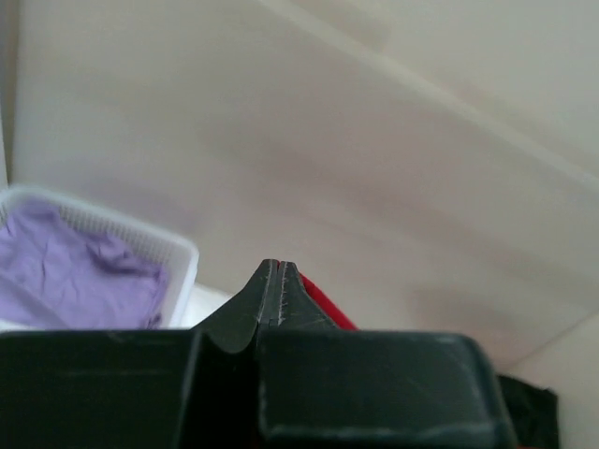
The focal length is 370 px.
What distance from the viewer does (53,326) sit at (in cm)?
53.9

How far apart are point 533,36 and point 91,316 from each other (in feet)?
2.63

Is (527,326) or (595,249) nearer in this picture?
(595,249)

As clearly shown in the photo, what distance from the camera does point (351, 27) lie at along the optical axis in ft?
1.64

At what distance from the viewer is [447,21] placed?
1.645ft

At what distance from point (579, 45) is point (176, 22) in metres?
0.57

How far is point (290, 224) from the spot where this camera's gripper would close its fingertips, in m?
0.54

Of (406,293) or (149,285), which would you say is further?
(406,293)

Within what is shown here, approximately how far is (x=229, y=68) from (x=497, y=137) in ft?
1.42

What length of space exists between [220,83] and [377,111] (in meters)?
0.24

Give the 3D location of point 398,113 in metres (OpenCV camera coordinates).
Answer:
(0.163, -0.177, 0.566)

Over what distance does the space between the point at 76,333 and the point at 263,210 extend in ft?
2.10

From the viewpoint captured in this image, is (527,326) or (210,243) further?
(527,326)

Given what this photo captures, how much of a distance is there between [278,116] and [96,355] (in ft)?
1.85

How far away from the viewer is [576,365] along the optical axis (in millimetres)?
854

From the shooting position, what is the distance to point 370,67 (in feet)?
1.73

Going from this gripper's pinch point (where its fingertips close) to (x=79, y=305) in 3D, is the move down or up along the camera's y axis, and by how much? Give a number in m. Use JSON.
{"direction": "down", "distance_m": 0.113}

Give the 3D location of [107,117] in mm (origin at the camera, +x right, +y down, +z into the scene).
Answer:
(-292, -175, 574)

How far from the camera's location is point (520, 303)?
812 millimetres

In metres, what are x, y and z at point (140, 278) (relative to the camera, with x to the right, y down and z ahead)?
(-0.289, 0.096, 0.697)

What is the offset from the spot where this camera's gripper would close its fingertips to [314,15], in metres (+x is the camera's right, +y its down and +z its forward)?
(0.035, -0.302, 0.339)

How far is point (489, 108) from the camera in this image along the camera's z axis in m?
0.57

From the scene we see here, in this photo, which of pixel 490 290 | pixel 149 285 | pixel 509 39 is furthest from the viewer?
pixel 490 290

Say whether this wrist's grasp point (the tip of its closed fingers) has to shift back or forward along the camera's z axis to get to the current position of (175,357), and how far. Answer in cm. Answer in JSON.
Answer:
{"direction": "back", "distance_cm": 11.6}

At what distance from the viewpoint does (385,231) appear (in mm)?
698

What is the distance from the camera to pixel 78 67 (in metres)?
0.53

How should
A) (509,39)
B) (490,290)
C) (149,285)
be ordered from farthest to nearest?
(490,290)
(149,285)
(509,39)
